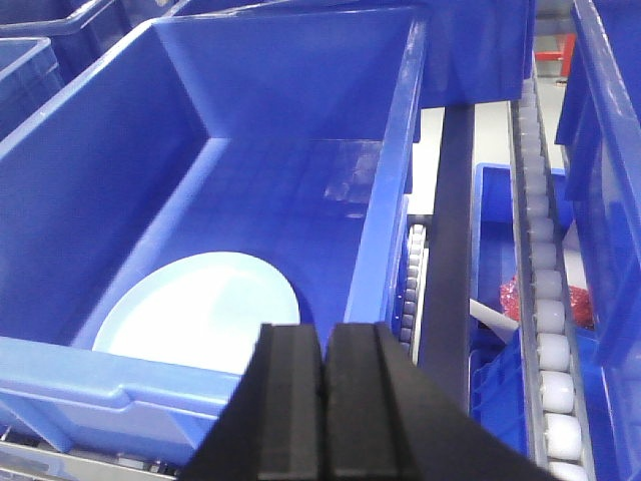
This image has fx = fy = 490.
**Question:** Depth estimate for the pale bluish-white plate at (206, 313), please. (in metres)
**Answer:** 0.462

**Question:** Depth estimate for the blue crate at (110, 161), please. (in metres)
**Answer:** 0.564

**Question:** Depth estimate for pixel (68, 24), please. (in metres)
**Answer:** 0.671

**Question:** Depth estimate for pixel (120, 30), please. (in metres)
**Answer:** 0.776

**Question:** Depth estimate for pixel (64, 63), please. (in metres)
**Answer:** 0.653

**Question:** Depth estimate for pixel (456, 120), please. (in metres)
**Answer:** 0.623

